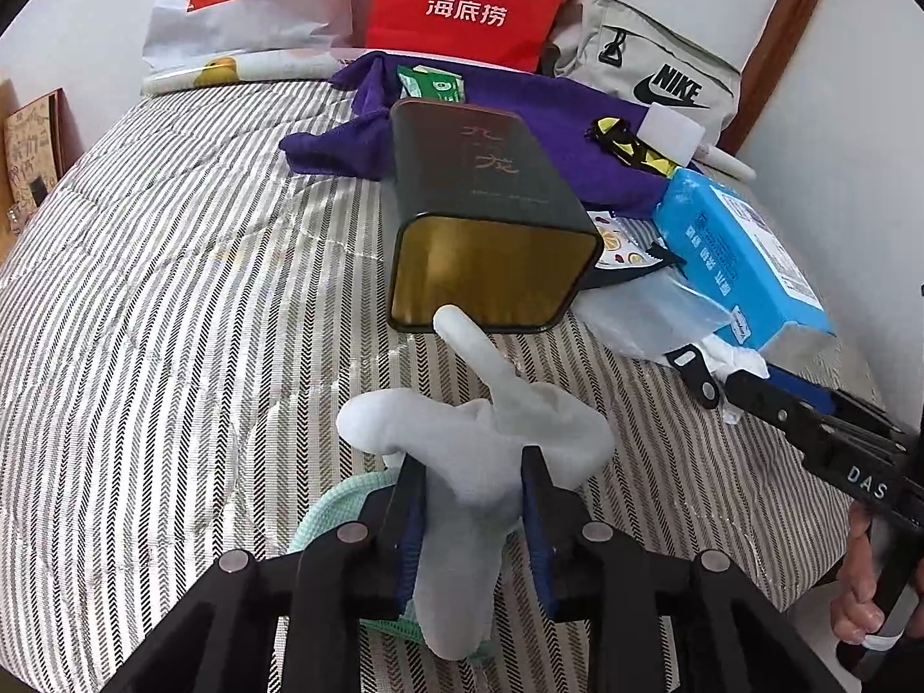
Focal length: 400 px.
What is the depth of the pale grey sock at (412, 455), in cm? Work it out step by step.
Physical size ≈ 6.5 cm
Edges: (344, 405), (513, 530)
Size in pixels = sqrt((513 - 344)^2 + (530 - 405)^2) = 210 px
Depth = focal length * physical size / size in pixels = 400 * 6.5 / 210 = 12.4 cm
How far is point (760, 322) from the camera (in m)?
0.188
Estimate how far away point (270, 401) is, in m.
0.136
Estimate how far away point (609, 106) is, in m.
0.378
